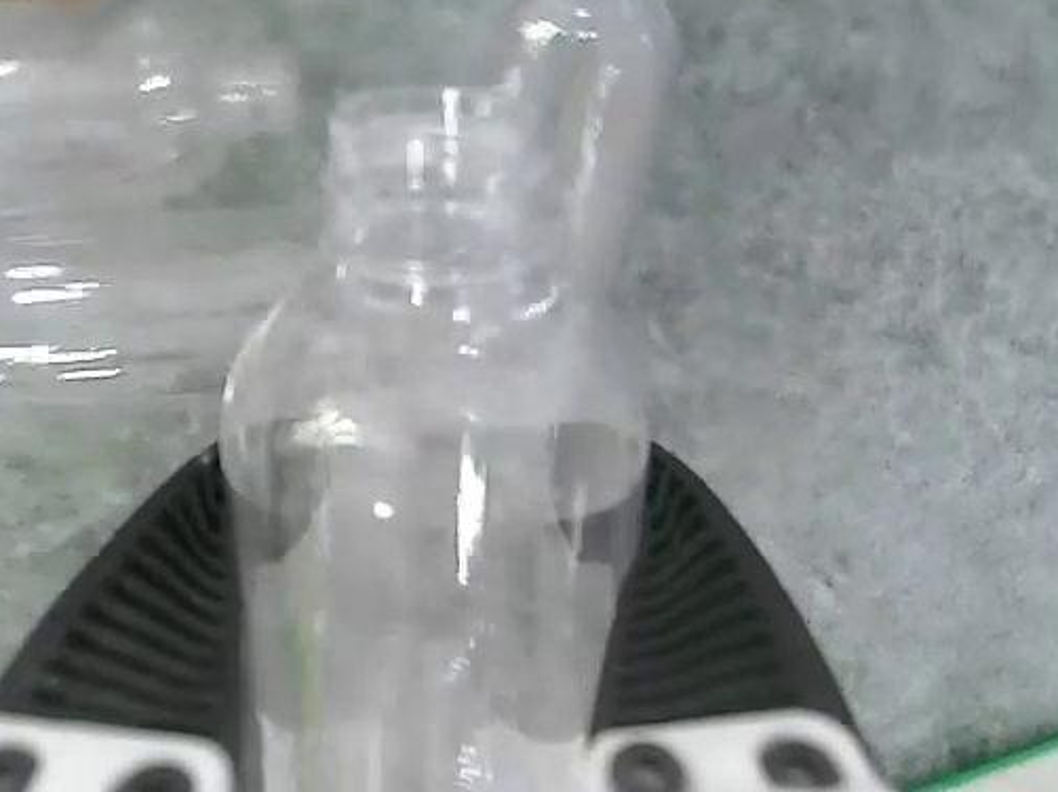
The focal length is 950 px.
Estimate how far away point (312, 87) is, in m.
0.218
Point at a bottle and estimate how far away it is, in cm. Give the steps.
Pixel: (580, 43)
Edges: (476, 58), (664, 95)
Size in pixels = sqrt((664 - 476)**2 + (95 - 58)**2) = 192 px
Actual size ~ 4.6 cm
Depth = focal length * actual size / size in pixels = 950 * 4.6 / 192 = 22.8 cm
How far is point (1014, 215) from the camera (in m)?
0.247
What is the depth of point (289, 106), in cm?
21.8
